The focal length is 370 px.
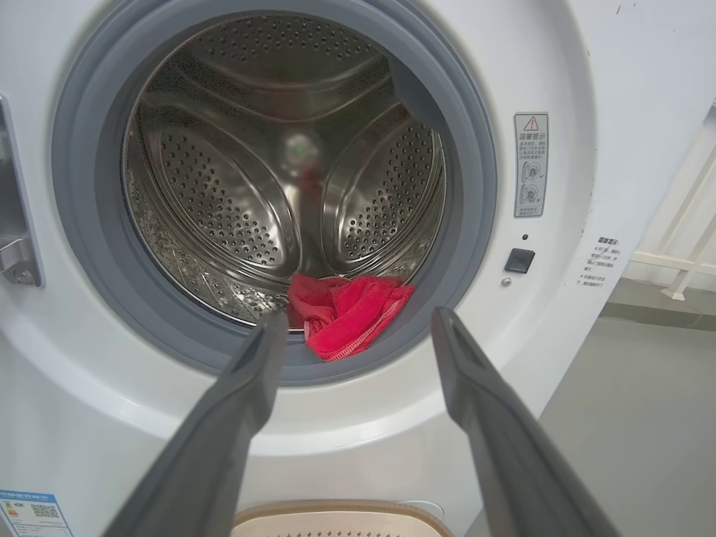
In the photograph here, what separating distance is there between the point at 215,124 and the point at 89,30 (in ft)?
1.263

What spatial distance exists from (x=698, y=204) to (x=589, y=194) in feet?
5.386

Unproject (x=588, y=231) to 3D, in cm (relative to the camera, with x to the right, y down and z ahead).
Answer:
(19.6, -3.1, 30.6)

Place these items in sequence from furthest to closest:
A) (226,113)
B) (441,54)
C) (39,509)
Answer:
(226,113) > (39,509) > (441,54)

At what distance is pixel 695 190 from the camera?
1.357 metres

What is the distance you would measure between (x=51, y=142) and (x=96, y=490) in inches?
14.48

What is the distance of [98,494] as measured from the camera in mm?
384

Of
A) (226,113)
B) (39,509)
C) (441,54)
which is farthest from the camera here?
(226,113)

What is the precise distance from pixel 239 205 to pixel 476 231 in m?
0.478

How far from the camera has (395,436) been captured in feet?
1.275

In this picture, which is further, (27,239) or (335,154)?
(335,154)

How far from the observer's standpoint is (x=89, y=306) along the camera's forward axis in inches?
12.06

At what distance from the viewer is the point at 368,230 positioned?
0.694m

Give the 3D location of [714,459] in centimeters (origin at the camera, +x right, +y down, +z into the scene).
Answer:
(86.1, 45.8, 80.5)

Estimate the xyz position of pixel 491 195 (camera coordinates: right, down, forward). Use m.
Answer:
(0.111, -0.059, 0.301)

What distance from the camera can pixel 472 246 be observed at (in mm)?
319

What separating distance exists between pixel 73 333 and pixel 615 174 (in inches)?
18.83

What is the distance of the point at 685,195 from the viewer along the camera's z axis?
1396 mm

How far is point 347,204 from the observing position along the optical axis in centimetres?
66.7

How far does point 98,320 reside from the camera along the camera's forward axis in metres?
0.313

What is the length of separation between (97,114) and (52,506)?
44.0 centimetres

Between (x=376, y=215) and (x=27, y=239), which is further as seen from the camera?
(x=376, y=215)

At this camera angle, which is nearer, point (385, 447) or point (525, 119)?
point (525, 119)
